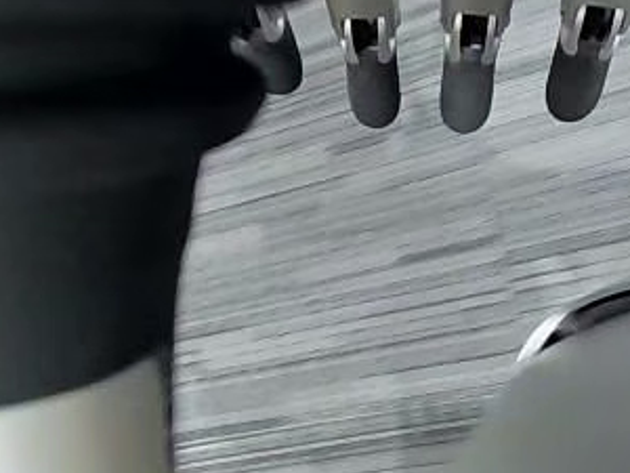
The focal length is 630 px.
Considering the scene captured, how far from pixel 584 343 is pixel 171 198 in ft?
0.381

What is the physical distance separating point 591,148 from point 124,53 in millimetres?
537

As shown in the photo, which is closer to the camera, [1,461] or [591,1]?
[1,461]

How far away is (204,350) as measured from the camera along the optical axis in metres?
0.701

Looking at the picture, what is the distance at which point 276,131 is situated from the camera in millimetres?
672

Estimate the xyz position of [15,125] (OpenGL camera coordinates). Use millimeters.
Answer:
(-21, 8, -50)

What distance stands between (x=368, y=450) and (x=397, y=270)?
0.578ft

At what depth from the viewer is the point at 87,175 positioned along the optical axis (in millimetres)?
53

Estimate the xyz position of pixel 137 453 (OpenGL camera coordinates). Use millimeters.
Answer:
(-17, -22, -66)

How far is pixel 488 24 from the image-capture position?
14.0 cm

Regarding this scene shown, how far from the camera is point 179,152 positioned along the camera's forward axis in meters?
0.056

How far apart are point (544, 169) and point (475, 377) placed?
196 mm

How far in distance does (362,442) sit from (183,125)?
0.590 meters

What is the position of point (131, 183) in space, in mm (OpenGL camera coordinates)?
(-14, 4, -55)

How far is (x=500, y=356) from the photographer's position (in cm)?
54.0

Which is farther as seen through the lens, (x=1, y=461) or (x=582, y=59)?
(x=582, y=59)

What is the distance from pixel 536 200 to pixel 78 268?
0.529 metres

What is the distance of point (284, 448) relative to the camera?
648 mm

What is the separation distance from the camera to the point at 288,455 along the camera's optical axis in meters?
0.645

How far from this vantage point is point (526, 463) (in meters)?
0.113

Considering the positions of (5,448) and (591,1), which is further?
(591,1)
